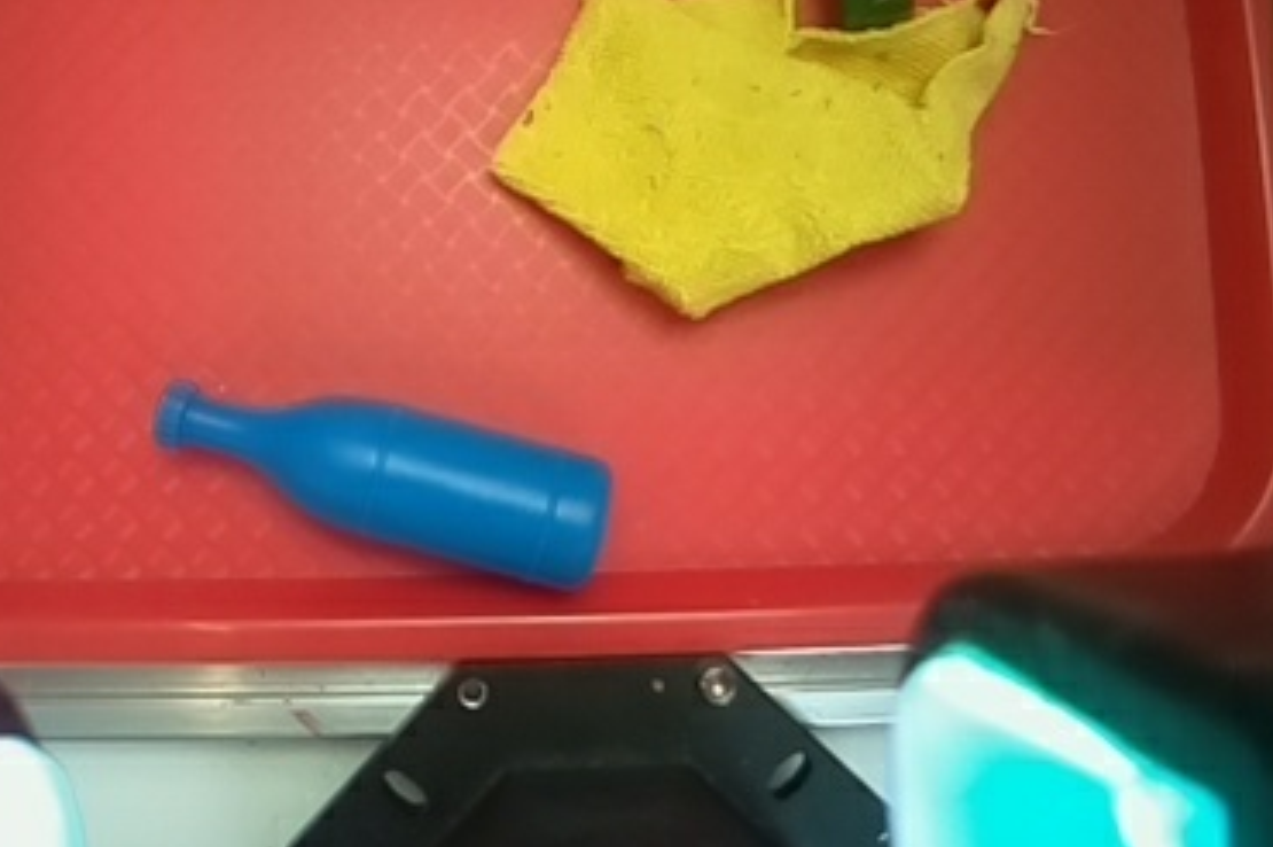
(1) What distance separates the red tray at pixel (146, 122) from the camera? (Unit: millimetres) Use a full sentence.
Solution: From where the picture was taken, the red tray at pixel (146, 122) is about 293 mm away.
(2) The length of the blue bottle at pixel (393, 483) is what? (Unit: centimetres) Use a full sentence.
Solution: Measured along its longest side, the blue bottle at pixel (393, 483) is about 11.4 cm.
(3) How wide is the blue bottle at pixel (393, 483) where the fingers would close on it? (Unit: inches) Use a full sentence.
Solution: The span of the blue bottle at pixel (393, 483) from edge to edge is 1.3 in.
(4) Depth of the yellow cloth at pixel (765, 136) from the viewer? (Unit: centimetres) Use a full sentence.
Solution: The depth of the yellow cloth at pixel (765, 136) is 26.7 cm.
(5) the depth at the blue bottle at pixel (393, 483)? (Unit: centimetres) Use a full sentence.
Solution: From the viewpoint of this photo, the blue bottle at pixel (393, 483) is 26.6 cm away.
